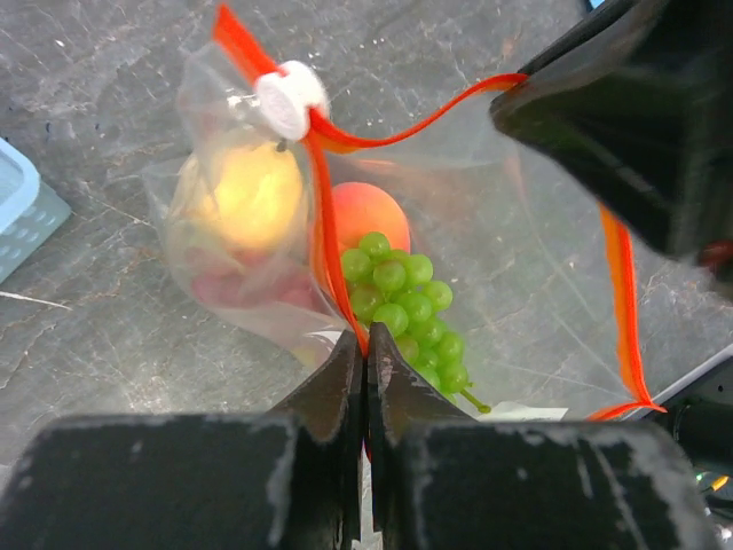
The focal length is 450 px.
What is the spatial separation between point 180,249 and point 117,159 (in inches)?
3.22

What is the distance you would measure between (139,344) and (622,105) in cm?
32.5

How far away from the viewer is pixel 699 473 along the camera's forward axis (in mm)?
421

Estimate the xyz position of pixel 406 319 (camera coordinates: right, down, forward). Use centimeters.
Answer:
(1.7, 2.3, 23.2)

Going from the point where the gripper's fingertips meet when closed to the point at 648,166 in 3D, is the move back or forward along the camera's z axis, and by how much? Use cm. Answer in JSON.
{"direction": "back", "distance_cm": 3.4}

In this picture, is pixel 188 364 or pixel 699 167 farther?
pixel 188 364

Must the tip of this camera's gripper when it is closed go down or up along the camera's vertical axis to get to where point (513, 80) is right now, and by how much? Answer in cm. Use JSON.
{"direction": "up", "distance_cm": 8.8}

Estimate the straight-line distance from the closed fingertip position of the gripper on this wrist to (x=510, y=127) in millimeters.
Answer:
85

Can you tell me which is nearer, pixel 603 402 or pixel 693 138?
pixel 693 138

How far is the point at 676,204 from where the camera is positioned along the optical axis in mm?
114

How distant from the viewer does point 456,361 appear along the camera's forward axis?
0.229 metres

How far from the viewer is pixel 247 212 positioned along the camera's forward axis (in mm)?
277

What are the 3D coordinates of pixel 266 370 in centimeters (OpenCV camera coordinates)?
(-8.2, 7.3, 34.1)

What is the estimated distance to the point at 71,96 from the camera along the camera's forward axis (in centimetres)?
32.6

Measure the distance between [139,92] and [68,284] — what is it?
0.153 meters

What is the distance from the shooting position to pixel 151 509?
0.097 feet

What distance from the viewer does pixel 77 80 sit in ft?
1.075

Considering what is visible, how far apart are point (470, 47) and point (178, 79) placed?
262 millimetres

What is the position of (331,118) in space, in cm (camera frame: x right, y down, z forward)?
(-3.5, -13.1, 37.5)

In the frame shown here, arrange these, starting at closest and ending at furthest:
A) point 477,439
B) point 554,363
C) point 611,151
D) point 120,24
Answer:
point 477,439 < point 611,151 < point 120,24 < point 554,363

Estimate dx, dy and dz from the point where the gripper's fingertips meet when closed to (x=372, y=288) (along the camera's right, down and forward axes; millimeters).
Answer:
(2, -12, 94)

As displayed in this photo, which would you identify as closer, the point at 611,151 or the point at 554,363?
the point at 611,151

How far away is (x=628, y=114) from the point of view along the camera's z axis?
10.9 centimetres

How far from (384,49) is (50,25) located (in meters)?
0.258

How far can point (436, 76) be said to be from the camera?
1.334 feet

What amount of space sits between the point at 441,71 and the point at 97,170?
29.8cm

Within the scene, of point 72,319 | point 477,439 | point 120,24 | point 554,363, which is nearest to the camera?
point 477,439
